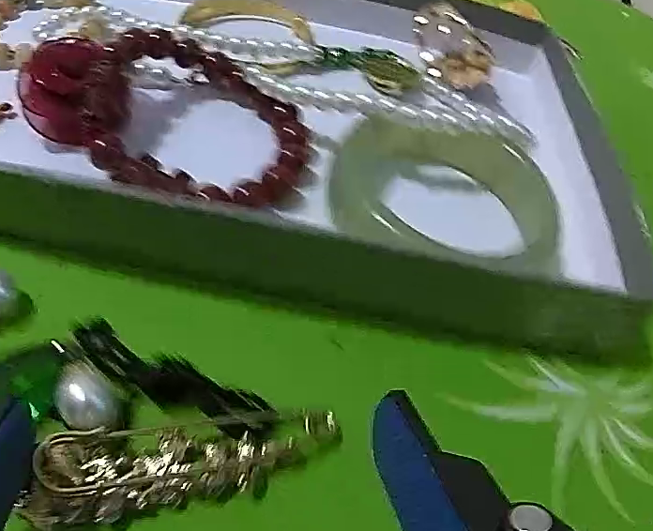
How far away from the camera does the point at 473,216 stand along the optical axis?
0.635ft

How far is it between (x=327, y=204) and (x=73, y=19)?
140 mm

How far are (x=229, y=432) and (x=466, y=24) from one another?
0.651 feet

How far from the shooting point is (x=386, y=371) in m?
0.15

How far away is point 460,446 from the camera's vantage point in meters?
0.14

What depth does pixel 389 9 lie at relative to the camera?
0.26 metres

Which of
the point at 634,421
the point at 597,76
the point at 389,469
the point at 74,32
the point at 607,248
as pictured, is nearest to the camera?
the point at 389,469

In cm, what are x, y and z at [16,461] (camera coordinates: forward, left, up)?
(9.0, 5.5, -3.7)

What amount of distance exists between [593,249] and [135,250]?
0.496ft

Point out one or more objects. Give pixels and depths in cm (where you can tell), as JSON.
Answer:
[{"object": "jade bangle", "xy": [447, 198]}, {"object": "gold brooch", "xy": [165, 461], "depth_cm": 11.8}, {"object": "red bead bracelet", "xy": [203, 128]}, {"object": "grey tray", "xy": [203, 245], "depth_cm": 14.4}, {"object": "green gem", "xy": [15, 381]}, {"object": "pearl necklace", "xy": [390, 99]}]

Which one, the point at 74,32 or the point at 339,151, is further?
the point at 74,32

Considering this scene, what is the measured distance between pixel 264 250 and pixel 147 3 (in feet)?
0.59

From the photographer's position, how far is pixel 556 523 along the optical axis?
0.08 metres

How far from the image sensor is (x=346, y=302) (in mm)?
155

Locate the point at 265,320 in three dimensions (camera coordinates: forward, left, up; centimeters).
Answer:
(15.3, 1.6, -1.5)

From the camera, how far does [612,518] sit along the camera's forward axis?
0.14 meters

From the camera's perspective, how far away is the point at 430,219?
0.19 meters

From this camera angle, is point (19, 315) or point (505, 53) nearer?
point (19, 315)
